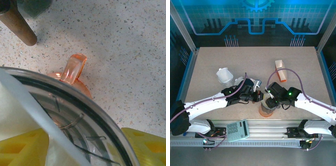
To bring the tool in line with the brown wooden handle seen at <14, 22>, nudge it left.
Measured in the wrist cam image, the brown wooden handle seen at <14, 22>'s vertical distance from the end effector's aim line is 69 mm up.
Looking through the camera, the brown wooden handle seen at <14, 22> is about 133 mm away.
